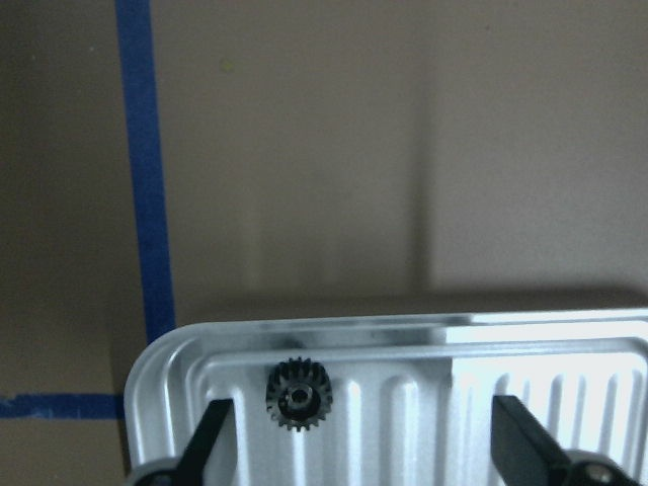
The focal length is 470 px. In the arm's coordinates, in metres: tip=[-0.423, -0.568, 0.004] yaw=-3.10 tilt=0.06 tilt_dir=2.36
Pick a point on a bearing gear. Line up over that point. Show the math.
Bearing gear: pixel (298, 392)
Where the gripper would land: (359, 407)
Gap right in the image ≈ -0.022 m
Gap up in the image ≈ 0.012 m
Image right, in the arm's axes = (cos(yaw), sin(yaw)) = (cos(-3.10), sin(-3.10)) = (-0.999, -0.042)
Image up, in the arm's axes = (-sin(yaw), cos(yaw)) = (0.042, -0.999)
Move = gap right · image right + gap up · image up = -0.022 · (-0.999, -0.042) + 0.012 · (0.042, -0.999) = (0.022, -0.011) m
Target = tip + move = (-0.423, -0.568) + (0.022, -0.011) = (-0.401, -0.579) m
Distance to move = √(0.022² + (-0.011)²) = 0.025 m
Lined up before the move (within 0.02 m)? 0.025 ≥ 0.02, so no
